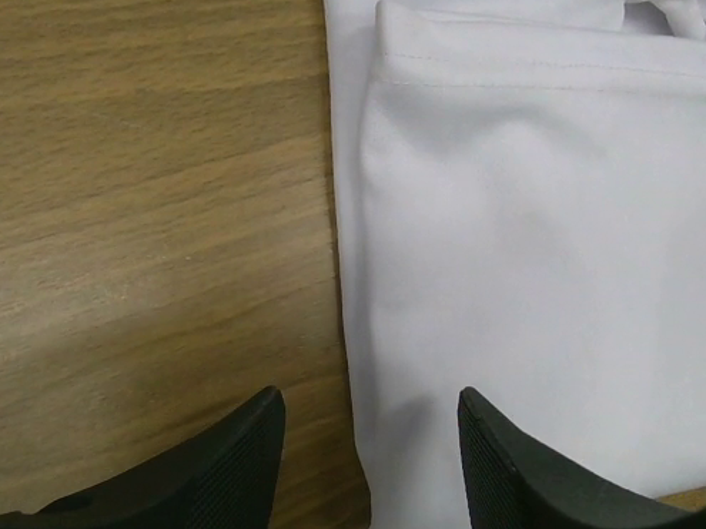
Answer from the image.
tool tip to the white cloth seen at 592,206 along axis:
0.066 m
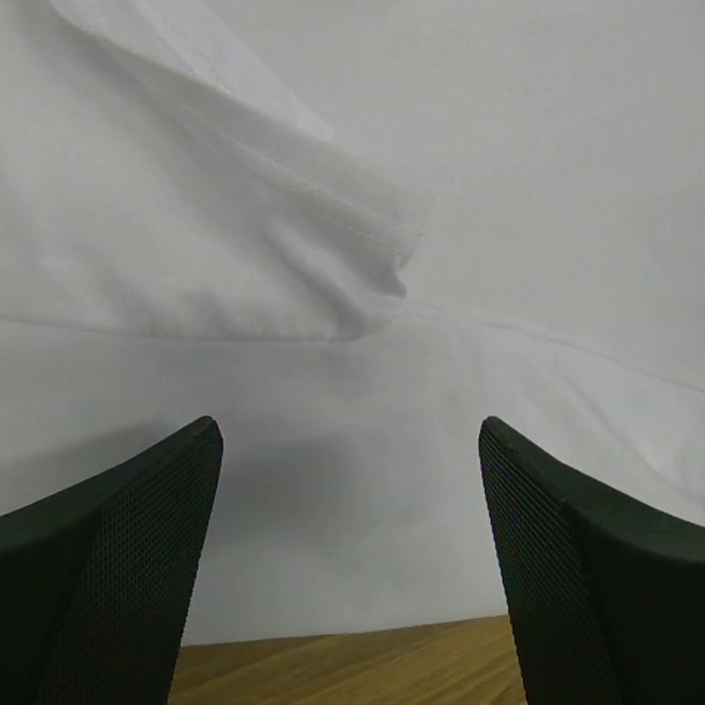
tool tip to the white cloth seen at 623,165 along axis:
0.146 m
